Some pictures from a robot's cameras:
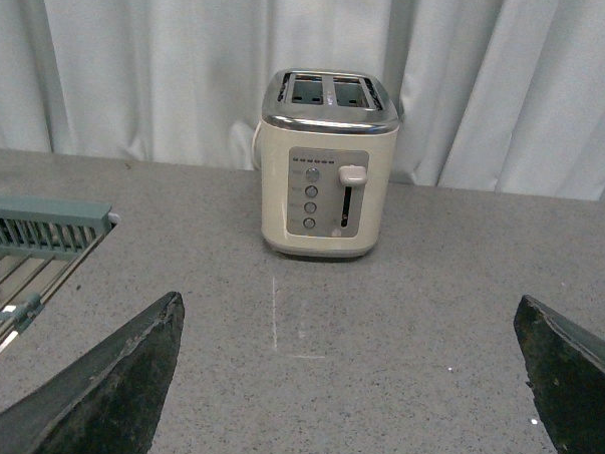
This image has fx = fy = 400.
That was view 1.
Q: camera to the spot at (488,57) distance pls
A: 572 mm
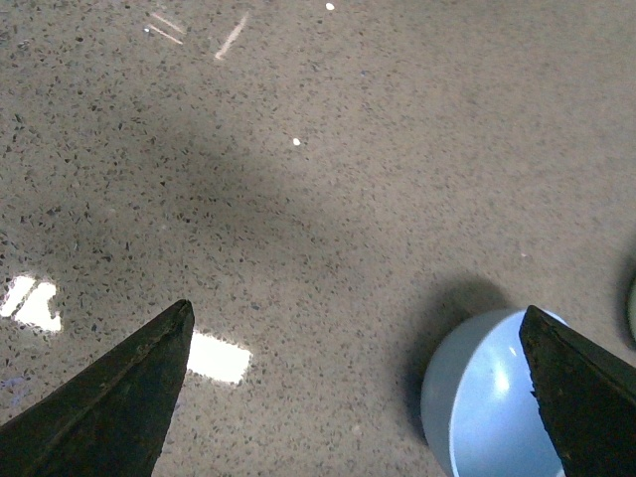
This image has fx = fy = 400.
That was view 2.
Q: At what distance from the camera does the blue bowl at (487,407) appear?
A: 297 mm
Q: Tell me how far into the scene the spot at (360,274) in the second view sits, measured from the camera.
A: 257 mm
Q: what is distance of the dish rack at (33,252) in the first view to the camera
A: 592 mm
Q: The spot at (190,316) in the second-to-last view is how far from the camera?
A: 419 mm
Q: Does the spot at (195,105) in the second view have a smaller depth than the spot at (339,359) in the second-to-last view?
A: yes
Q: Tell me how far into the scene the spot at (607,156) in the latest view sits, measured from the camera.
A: 391 mm
